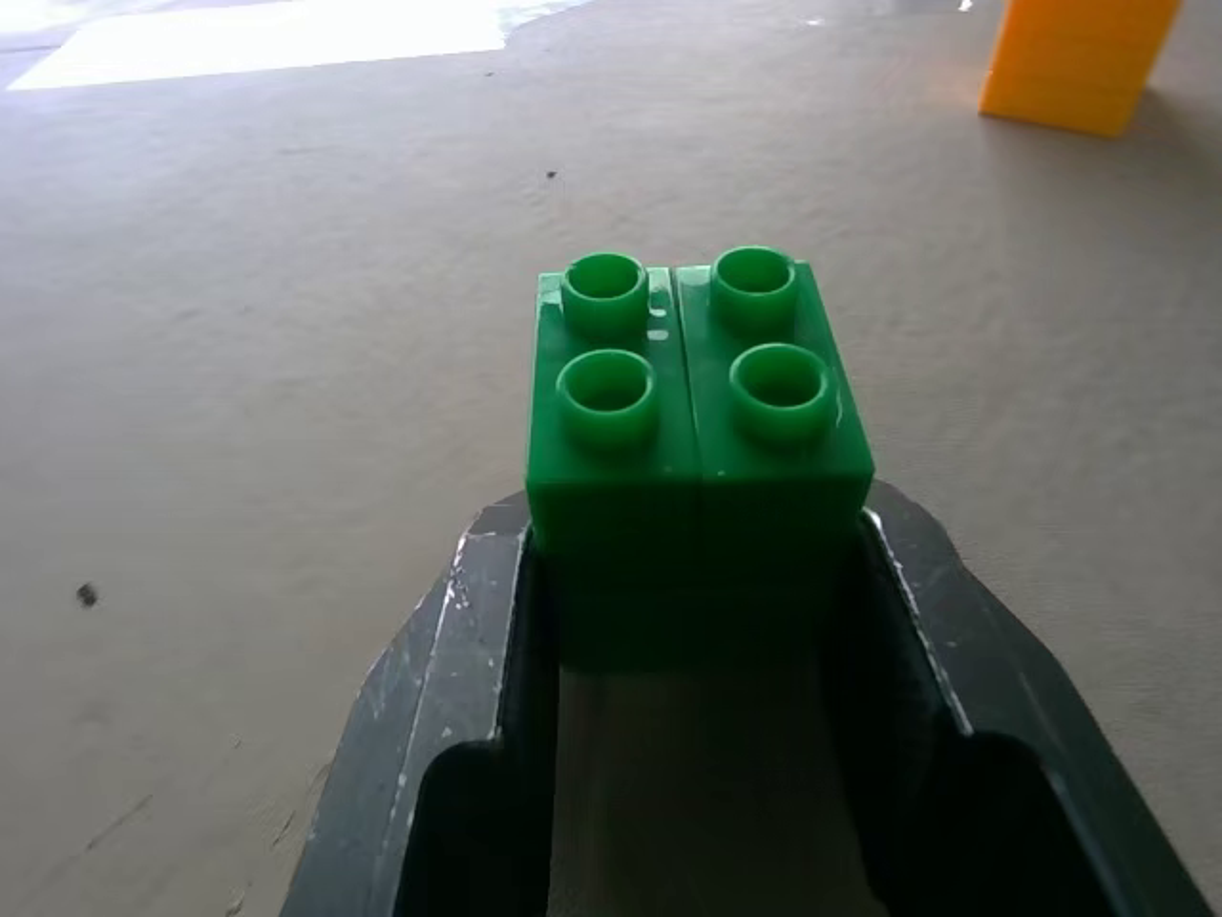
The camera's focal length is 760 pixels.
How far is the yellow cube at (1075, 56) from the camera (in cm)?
16.3
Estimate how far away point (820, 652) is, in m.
0.092
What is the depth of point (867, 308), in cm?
13.8
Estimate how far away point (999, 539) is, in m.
0.100
